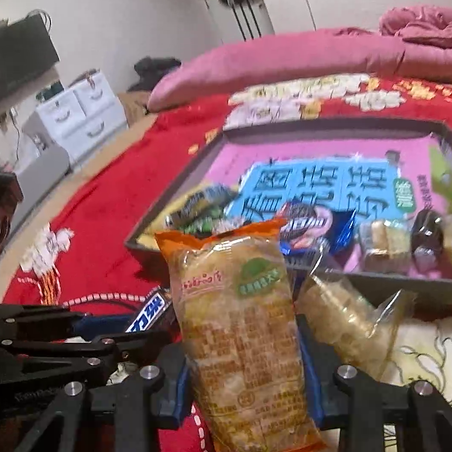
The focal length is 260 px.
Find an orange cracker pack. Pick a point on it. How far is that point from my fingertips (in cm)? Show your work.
Where the fingertips would meet: pixel (251, 327), depth ≈ 12.9 cm
Orange cracker pack: pixel (231, 296), depth ≈ 8.3 cm
Ahead = object depth - fingertip depth = 8.3 - 12.9 = -4.6 cm
Right of the fingertips ≈ -0.7 cm
Down from the fingertips ≈ -2.3 cm
Distance = sqrt(ahead^2 + right^2 + down^2) = sqrt((-4.6)^2 + (-0.7)^2 + (-2.3)^2) = 5.2 cm
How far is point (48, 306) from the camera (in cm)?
15.7
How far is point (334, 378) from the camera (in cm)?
7.4
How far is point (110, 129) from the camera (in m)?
1.316
